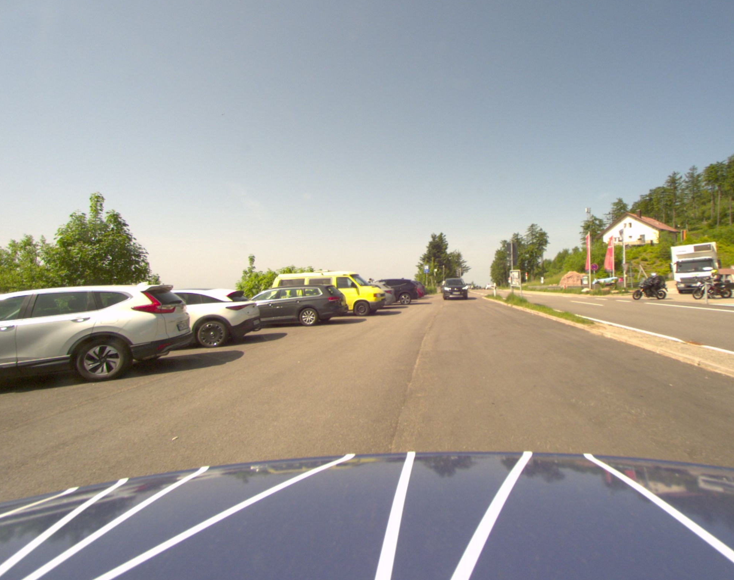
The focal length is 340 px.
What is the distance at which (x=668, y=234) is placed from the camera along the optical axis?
56.0 m

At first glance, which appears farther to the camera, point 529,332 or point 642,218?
point 642,218

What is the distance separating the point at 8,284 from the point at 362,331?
10906 millimetres

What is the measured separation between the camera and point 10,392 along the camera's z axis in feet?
23.3

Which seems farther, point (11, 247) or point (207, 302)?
point (11, 247)

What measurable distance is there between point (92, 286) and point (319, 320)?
7.64 m

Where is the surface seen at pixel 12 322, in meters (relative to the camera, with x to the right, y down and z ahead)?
(-6.70, 0.61, 7.69)

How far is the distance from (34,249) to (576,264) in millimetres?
61247

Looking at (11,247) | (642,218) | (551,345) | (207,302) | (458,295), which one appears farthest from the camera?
(642,218)

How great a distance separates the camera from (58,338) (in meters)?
6.39

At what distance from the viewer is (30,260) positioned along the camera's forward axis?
13598mm

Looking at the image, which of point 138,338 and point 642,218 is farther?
point 642,218

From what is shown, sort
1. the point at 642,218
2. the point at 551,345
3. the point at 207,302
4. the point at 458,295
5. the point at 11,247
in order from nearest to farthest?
the point at 551,345 → the point at 207,302 → the point at 11,247 → the point at 458,295 → the point at 642,218

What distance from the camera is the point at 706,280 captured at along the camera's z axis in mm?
18657

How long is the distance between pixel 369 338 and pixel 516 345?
156 inches

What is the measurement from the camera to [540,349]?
7.25 meters

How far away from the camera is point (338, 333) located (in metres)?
10.9

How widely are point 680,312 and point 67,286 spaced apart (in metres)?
23.0

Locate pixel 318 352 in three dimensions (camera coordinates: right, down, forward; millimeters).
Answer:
(-1030, 1446, 8341)

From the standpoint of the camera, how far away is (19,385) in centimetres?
764

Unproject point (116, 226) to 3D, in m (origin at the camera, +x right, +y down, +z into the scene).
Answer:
(-9.30, -2.45, 14.46)

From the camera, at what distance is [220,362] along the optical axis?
26.4ft

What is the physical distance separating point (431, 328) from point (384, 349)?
3.52m
